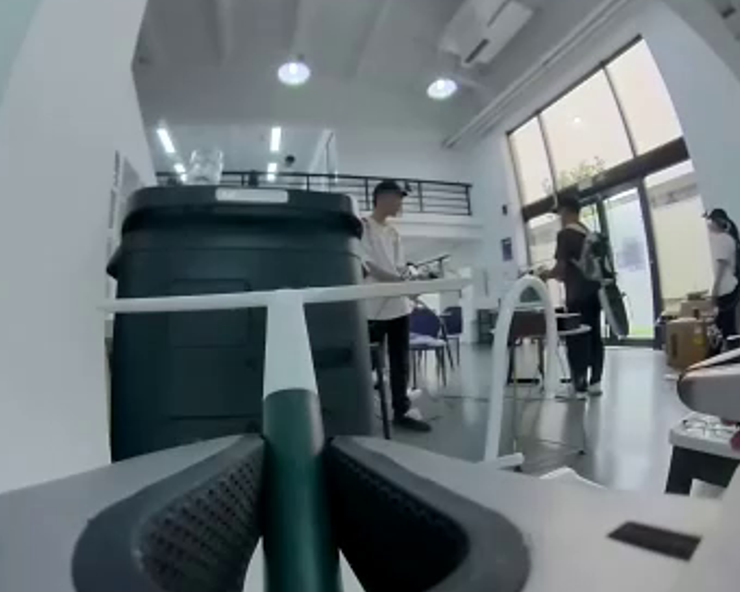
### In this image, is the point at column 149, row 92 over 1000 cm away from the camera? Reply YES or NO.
NO

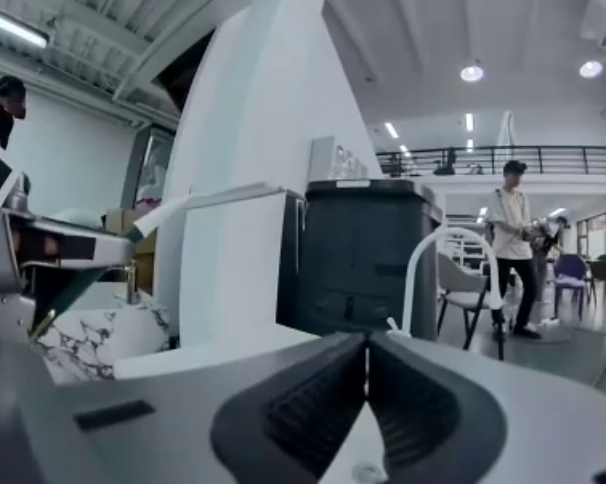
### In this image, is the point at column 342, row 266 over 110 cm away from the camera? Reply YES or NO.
NO

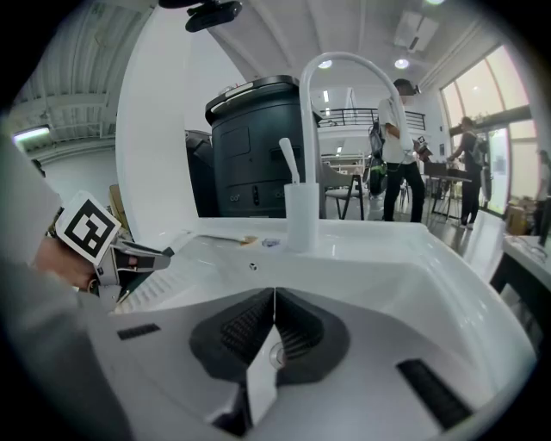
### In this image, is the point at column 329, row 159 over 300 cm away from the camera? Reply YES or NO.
YES

